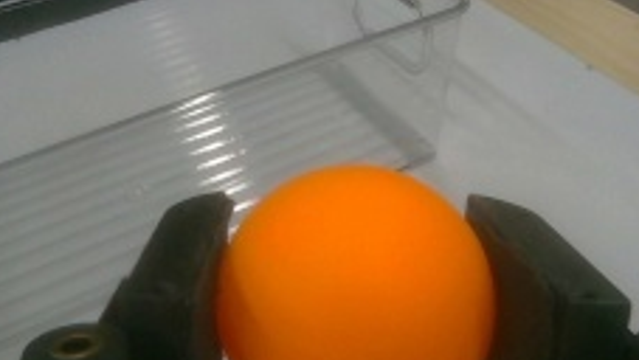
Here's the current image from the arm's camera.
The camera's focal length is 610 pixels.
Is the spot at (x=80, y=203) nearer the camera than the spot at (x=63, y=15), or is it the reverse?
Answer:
the spot at (x=80, y=203)
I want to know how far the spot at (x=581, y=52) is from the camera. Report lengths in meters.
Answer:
0.369 m
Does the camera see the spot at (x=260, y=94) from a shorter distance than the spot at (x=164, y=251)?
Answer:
no
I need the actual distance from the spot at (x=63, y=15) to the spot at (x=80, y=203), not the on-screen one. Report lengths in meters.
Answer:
0.093 m
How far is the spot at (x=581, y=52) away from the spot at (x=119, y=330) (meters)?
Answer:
0.365 m
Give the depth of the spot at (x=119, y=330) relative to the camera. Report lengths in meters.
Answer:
0.061 m
